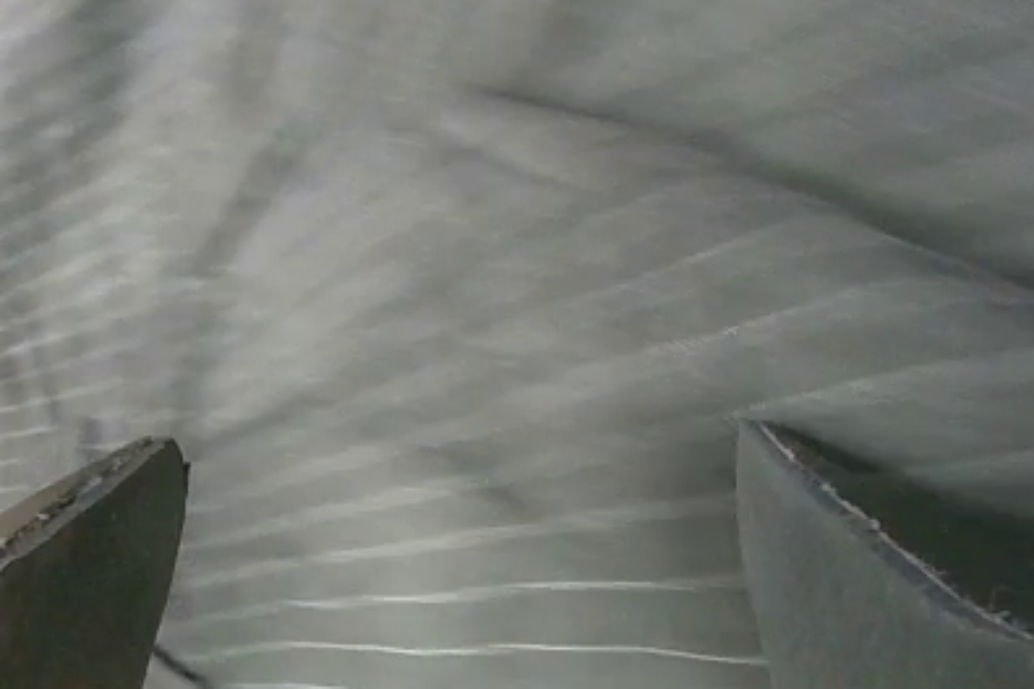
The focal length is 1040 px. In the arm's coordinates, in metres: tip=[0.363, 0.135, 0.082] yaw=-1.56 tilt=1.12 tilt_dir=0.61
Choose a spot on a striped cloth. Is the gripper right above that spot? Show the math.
Striped cloth: at (698, 212)
Where the gripper would land: (664, 425)
Error right in the picture ≈ 0.009 m
Error up in the picture ≈ 0.036 m
Picture right, in the arm's axes = (cos(yaw), sin(yaw)) = (cos(-1.56), sin(-1.56)) = (0.011, -1.000)
Picture up, in the arm's axes = (-sin(yaw), cos(yaw)) = (1.000, 0.011)
Move = error right × picture right + error up × picture up = 0.009 × (0.011, -1.000) + 0.036 × (1.000, 0.011) = (0.036, -0.009) m
Goal = tip + move = (0.363, 0.135) + (0.036, -0.009) = (0.399, 0.126) m
Length of the move = √(0.036² + (-0.009)²) = 0.037 m
Lined up (within 0.02 m)? 0.037 ≥ 0.02, so no
